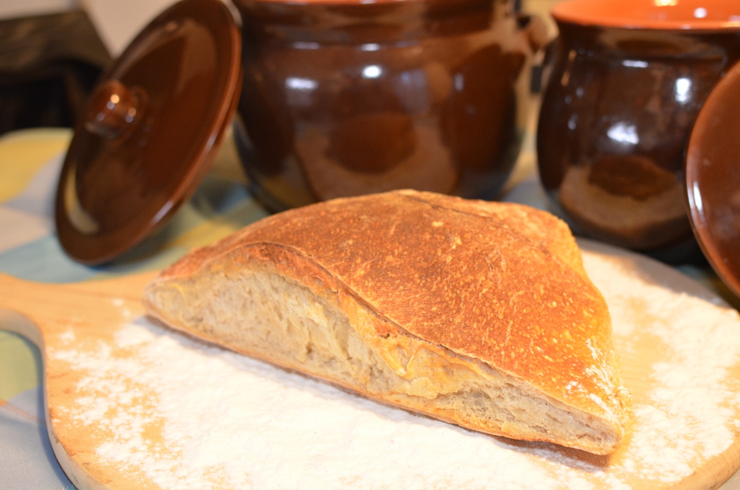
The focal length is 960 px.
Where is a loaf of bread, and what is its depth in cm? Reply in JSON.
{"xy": [417, 309], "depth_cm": 43.1}
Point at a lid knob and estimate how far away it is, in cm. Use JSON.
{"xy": [113, 109], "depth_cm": 57.5}
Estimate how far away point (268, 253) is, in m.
0.468
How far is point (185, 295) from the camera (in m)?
0.501
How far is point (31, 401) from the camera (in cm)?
47.9
